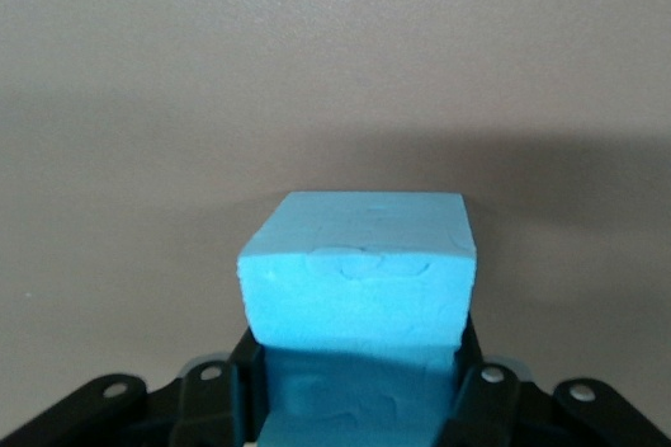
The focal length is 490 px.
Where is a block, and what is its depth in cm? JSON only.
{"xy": [355, 280], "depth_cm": 12.5}
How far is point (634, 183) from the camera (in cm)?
17.1
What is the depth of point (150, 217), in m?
0.195
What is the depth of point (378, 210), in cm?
16.3
